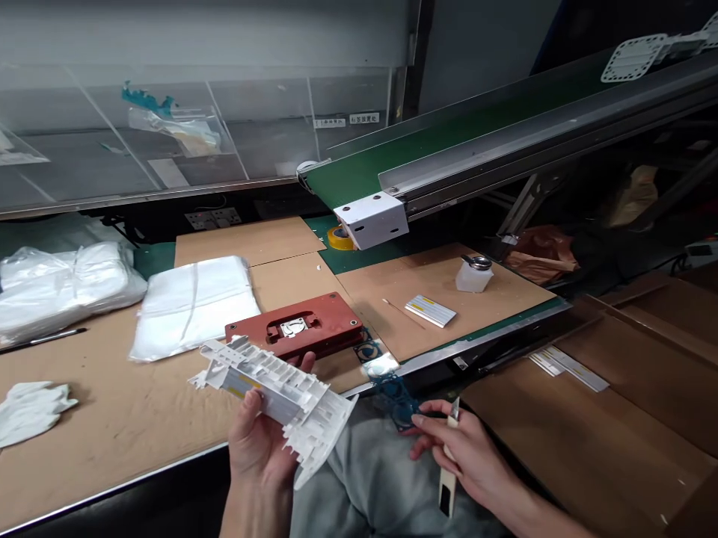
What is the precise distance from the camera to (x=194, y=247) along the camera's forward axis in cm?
70.2

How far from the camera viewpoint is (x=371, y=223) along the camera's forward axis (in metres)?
0.39

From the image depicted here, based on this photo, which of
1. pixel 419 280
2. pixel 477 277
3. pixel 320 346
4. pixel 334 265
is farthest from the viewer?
pixel 334 265

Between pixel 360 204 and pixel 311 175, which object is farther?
pixel 311 175

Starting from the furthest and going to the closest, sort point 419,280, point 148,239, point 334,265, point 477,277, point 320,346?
1. point 148,239
2. point 334,265
3. point 419,280
4. point 477,277
5. point 320,346

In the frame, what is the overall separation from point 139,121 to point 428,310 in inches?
30.58

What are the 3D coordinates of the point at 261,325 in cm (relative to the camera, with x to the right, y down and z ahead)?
(-16.4, 12.7, 40.5)

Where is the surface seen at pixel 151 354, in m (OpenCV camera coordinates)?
(-0.357, 0.195, 0.413)

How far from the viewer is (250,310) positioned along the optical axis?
19.71 inches

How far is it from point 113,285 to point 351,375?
55.2cm

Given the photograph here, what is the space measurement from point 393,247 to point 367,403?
48.3cm

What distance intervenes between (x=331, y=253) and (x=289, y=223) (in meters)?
0.26

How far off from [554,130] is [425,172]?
0.25 m

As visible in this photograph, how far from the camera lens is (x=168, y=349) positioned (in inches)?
16.54

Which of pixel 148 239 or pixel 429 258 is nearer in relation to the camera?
pixel 429 258

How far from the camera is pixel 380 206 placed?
1.280 feet

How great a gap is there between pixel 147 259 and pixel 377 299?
2.231 ft

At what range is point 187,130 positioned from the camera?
1.712 ft

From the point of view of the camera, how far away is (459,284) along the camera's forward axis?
1.762 feet

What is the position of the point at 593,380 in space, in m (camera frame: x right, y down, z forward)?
(0.690, 0.435, 0.713)

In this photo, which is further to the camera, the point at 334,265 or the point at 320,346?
the point at 334,265

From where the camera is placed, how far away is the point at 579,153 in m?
0.47

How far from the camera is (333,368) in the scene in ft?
1.33
